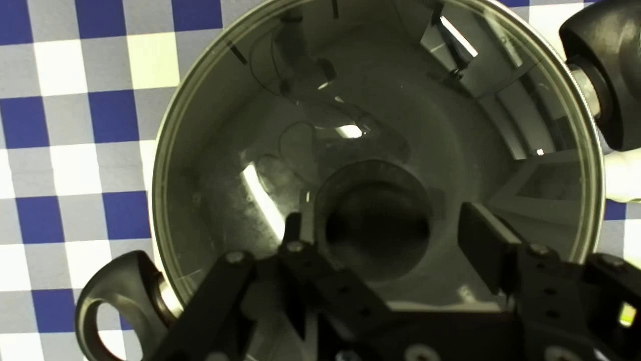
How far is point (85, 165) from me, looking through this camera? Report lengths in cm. 32.1 centimeters
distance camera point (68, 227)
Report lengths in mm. 332 millimeters
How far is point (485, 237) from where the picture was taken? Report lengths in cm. 14.4 centimeters
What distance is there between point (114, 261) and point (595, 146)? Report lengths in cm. 28.0 centimeters
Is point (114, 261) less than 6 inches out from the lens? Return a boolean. false
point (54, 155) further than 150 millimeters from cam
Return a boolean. true
